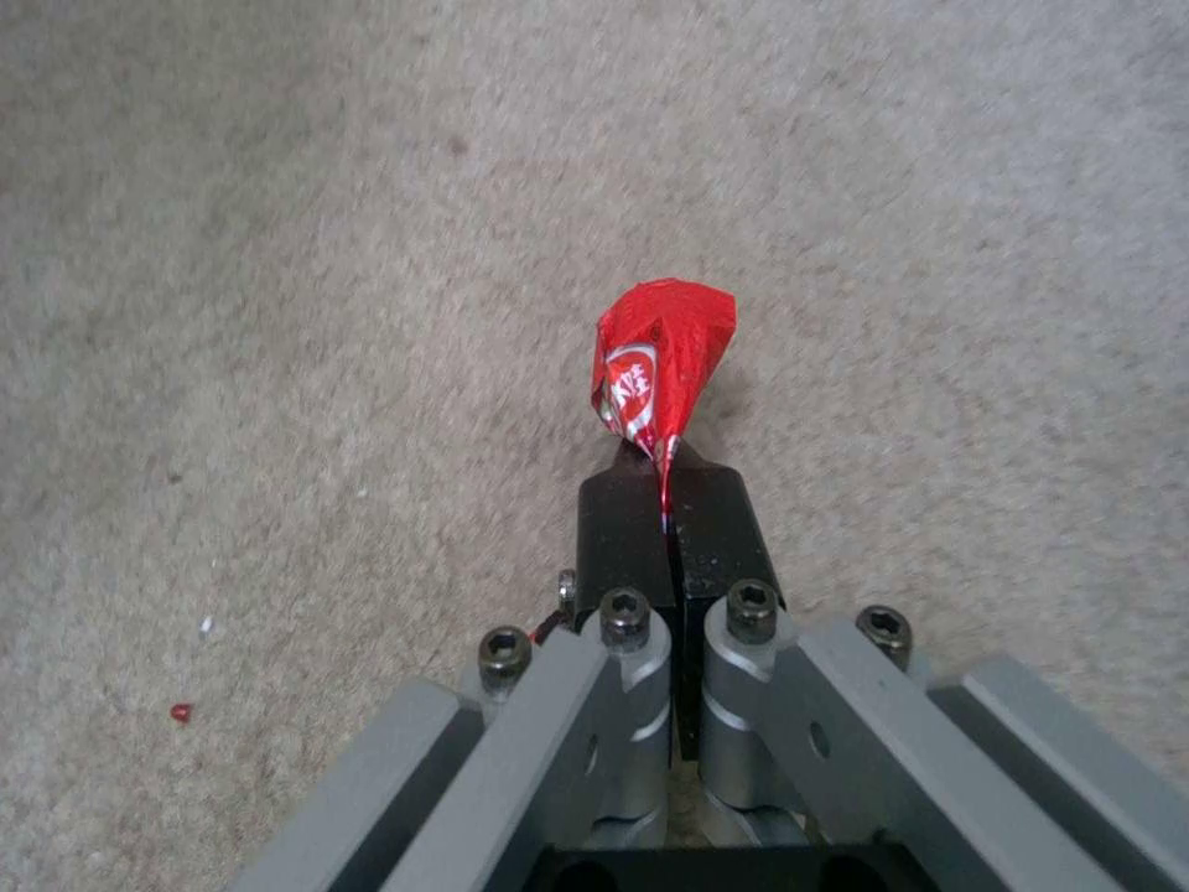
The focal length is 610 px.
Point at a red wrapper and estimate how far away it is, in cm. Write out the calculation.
Pixel: (657, 361)
Endpoints: (594, 362), (697, 401)
Span in pixels = sqrt((697 - 594)^2 + (401 - 362)^2) = 110 px
Real span: about 2.4 cm
Depth = focal length * real span / span in pixels = 610 * 2.4 / 110 = 13.3 cm
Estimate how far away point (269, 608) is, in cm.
12.7
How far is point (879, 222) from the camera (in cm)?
17.2
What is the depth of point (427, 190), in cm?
17.6
